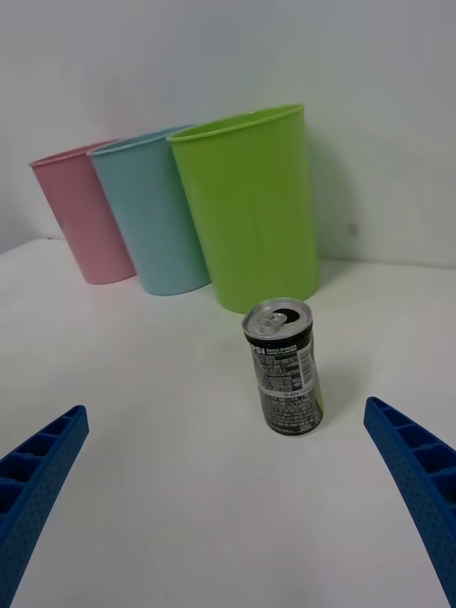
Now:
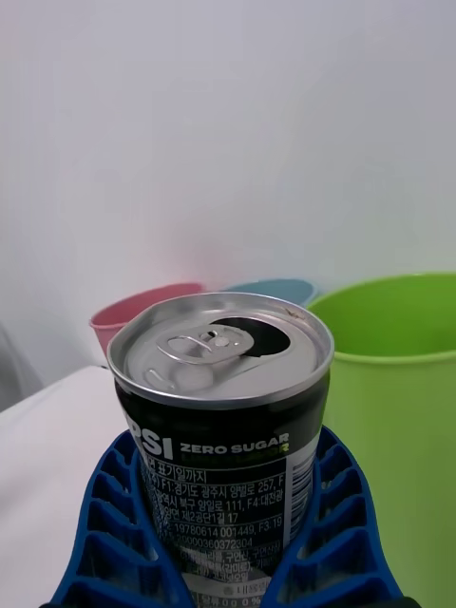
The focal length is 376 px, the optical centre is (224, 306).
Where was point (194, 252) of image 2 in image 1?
[114, 110]
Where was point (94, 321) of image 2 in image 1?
[32, 166]
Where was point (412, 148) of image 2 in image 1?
[254, 9]
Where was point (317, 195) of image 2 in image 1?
[198, 51]
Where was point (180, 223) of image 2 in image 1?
[101, 84]
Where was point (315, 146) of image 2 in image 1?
[193, 8]
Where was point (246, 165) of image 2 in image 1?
[146, 26]
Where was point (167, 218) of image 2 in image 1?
[90, 80]
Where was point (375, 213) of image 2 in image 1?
[235, 65]
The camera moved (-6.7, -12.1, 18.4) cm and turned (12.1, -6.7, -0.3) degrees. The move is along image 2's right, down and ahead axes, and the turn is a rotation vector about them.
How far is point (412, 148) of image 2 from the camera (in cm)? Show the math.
Match in image 1: (254, 9)
Lens distortion: too large to triangulate
Depth by eye ≈ 31.4 cm
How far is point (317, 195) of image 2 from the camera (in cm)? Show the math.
Match in image 1: (198, 51)
Lens distortion: too large to triangulate
Depth by eye ≈ 38.5 cm
